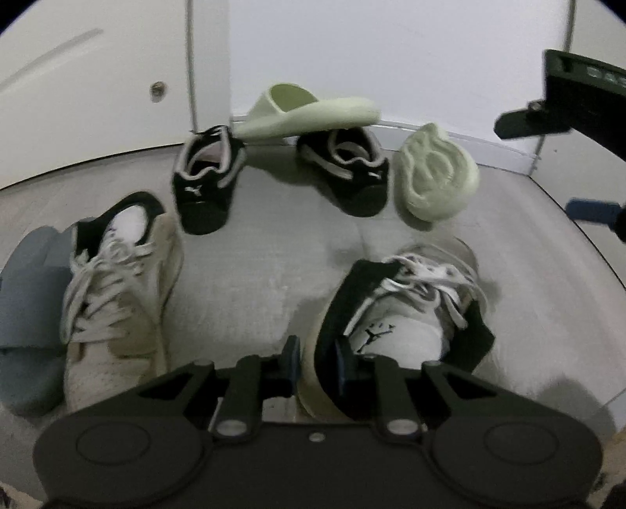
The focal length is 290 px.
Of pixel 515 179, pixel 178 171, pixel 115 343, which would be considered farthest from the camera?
pixel 515 179

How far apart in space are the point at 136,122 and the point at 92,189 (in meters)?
0.16

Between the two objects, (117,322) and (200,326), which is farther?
(200,326)

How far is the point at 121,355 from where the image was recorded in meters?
0.16

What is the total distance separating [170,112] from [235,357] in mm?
490

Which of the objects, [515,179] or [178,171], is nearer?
[178,171]

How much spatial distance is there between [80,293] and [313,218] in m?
0.28

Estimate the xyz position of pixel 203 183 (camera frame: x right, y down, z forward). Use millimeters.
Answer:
(-124, -96, 284)

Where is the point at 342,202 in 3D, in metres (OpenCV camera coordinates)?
(0.029, -0.092, 0.373)

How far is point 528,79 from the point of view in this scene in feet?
1.40

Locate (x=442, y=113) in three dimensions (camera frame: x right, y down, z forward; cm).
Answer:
(25.6, -33.3, 50.8)

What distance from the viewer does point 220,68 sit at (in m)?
0.40

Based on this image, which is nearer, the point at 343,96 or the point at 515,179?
the point at 343,96

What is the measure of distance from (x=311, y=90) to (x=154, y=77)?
302mm

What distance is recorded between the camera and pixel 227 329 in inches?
9.51

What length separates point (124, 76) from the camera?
0.37m

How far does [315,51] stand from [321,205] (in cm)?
30.4

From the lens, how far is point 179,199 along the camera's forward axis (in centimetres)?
29.0

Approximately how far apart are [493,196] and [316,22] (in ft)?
1.50

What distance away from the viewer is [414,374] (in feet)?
0.29

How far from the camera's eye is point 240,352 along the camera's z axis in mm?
227

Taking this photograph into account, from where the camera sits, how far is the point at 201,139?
0.33 metres

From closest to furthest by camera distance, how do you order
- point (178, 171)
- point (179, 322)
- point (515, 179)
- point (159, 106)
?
point (179, 322), point (178, 171), point (159, 106), point (515, 179)
